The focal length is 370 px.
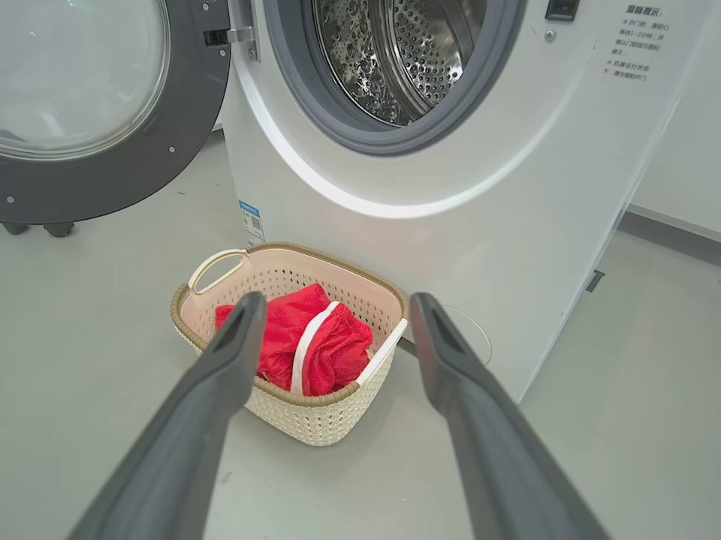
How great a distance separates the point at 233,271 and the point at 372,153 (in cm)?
25.6

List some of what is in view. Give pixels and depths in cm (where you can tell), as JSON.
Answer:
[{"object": "basket", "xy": [285, 398], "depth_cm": 37.4}, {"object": "bare steel drum", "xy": [398, 52]}]

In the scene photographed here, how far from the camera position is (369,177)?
0.489 metres

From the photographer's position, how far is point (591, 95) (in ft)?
0.985

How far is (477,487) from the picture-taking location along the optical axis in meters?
0.069

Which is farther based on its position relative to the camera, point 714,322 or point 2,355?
point 714,322

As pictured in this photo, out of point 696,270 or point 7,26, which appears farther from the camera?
point 696,270

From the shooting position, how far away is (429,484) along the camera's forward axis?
42.3cm

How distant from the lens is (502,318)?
1.451 ft

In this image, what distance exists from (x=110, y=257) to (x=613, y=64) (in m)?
0.867

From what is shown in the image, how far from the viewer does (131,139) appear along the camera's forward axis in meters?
0.435

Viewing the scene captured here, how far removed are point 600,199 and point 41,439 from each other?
0.682m

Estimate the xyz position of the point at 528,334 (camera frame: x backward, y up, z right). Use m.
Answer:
(-0.431, -0.073, 0.187)

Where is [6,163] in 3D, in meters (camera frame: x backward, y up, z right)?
(-0.355, 0.115, -0.373)

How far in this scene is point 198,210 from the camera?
3.053 feet

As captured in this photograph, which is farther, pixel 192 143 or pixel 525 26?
pixel 192 143

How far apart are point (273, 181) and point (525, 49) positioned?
380mm

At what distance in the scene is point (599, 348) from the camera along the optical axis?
0.609m
